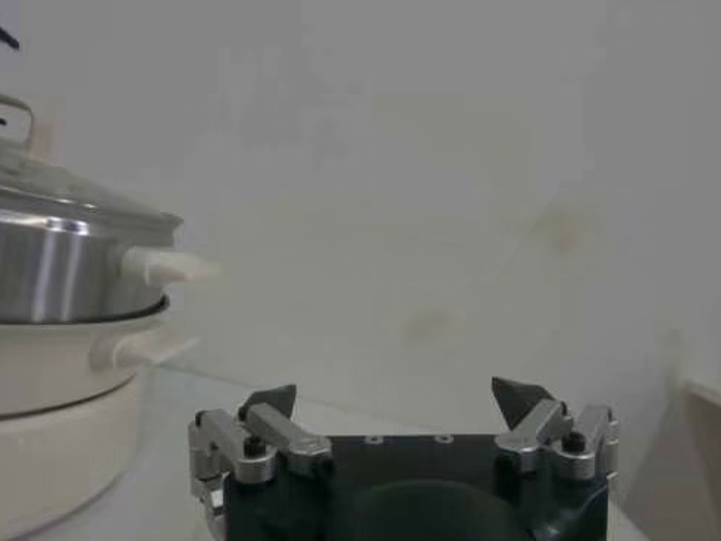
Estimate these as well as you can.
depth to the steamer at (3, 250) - 26.8 cm
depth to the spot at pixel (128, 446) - 38.3 cm
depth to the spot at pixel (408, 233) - 68.0 cm
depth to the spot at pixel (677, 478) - 69.7 cm
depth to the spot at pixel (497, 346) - 68.7 cm
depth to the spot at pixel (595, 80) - 66.8 cm
